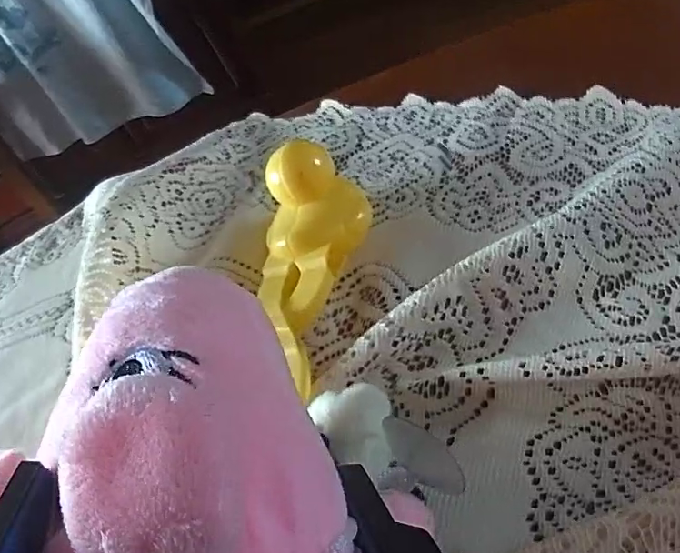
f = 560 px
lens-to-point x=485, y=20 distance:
140 centimeters
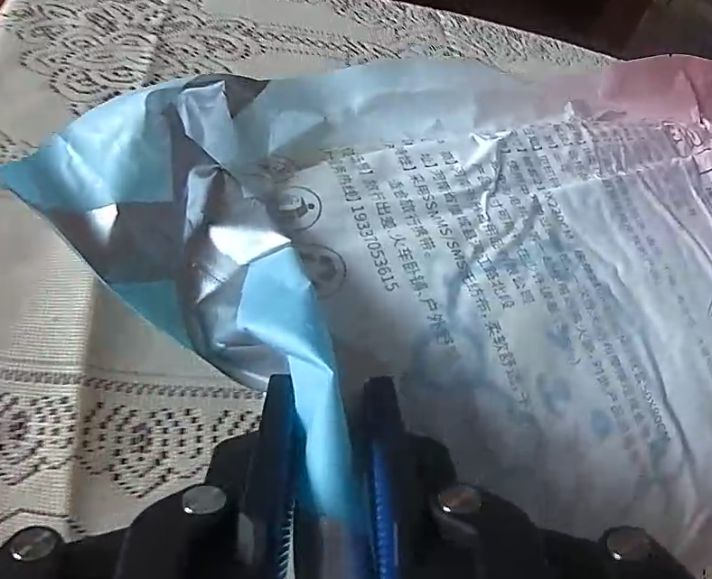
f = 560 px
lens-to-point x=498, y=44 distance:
43 centimeters
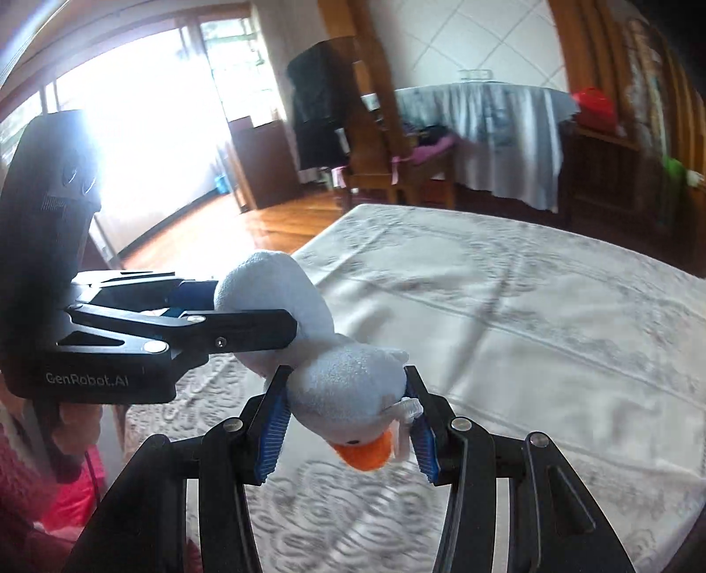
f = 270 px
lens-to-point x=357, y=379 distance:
10 centimeters
